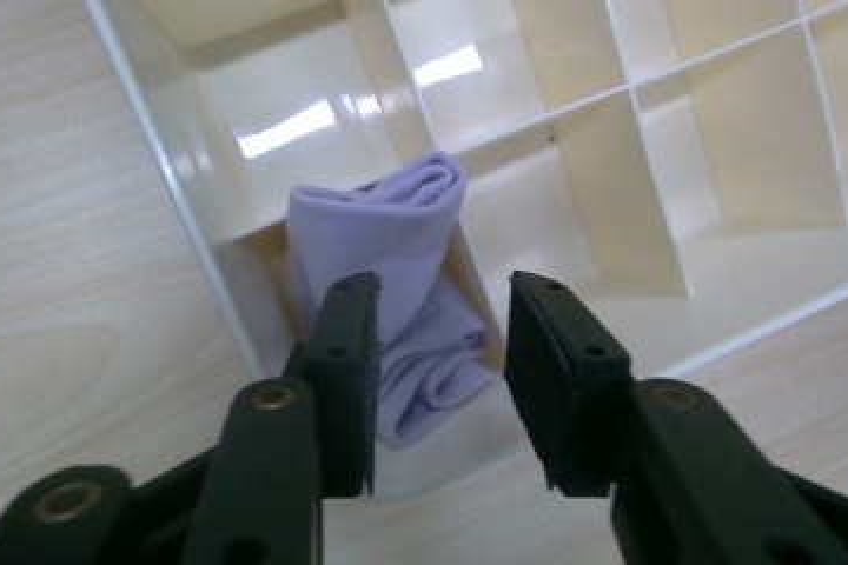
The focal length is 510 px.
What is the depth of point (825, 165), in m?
0.154
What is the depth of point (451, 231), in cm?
13.6
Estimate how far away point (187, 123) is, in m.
0.130
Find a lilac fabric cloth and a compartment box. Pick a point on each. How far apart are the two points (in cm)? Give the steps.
Lilac fabric cloth: at (373, 229), depth ≈ 11.5 cm
Compartment box: at (665, 128), depth ≈ 19.2 cm
Difference across the image ≈ 11.8 cm
Depth difference = 19.2 - 11.5 = 7.7 cm
Straight-line distance = √(difference across the image² + depth difference²) = √(11.8² + 7.7²) = 14.1 cm
